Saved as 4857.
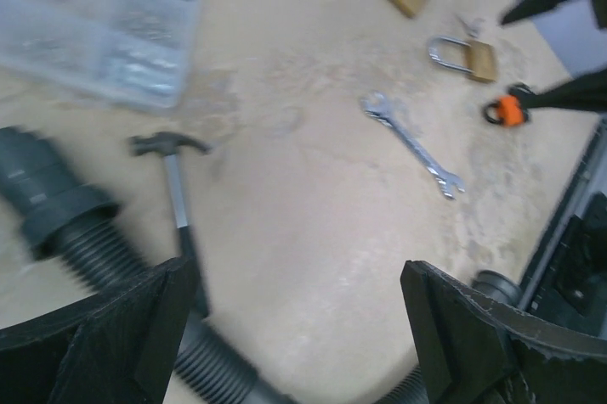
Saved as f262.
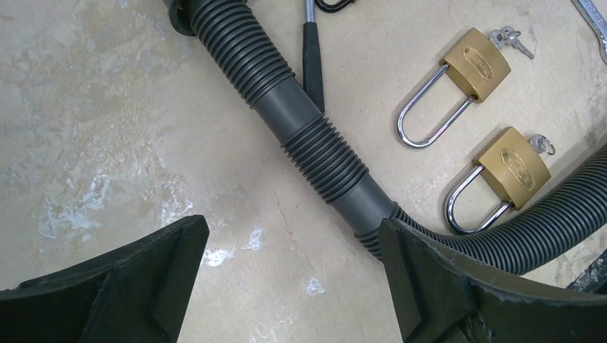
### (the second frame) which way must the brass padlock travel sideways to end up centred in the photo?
Left.

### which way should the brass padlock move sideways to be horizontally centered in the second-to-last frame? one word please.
Left.

